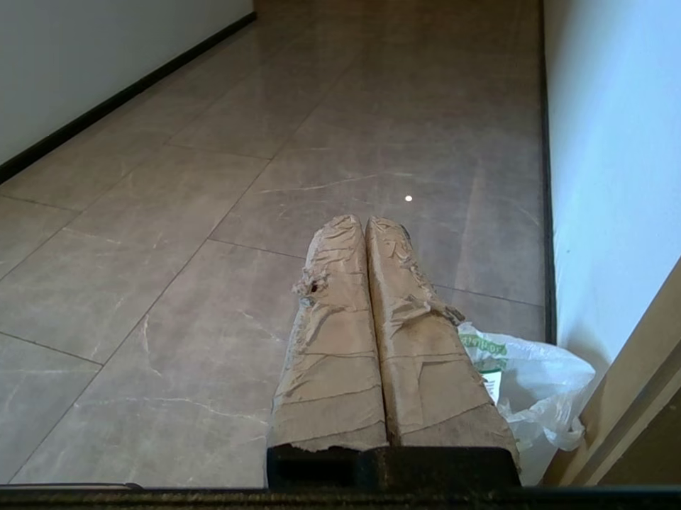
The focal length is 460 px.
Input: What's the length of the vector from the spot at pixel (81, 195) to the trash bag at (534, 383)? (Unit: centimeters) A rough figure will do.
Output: 129 centimeters
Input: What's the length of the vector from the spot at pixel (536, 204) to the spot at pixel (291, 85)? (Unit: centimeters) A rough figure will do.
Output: 114 centimeters
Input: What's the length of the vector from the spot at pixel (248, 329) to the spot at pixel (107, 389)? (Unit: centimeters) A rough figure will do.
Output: 28 centimeters
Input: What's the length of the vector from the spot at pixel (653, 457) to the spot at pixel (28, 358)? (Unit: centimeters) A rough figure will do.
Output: 103 centimeters
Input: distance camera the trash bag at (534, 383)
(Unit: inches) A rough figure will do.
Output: 25 inches
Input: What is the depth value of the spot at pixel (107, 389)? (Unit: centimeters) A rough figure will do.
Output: 83 centimeters
